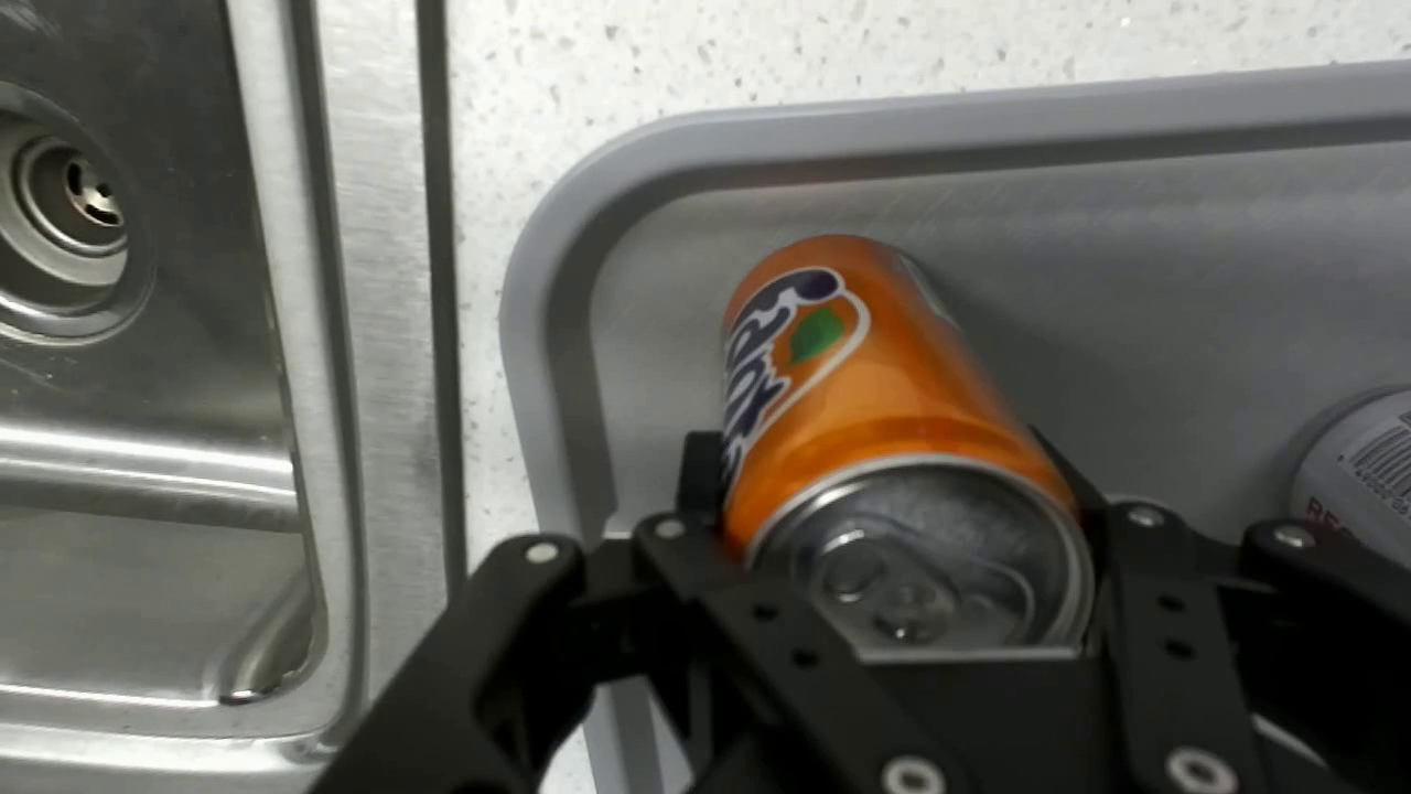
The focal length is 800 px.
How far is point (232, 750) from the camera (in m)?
0.29
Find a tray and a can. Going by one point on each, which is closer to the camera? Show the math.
Tray: at (1153, 229), depth ≈ 19.9 cm
Can: at (898, 497), depth ≈ 12.3 cm
Comparison: 12.3 < 19.9
Closer to the camera: can
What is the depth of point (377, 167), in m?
0.19
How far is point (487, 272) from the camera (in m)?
0.21
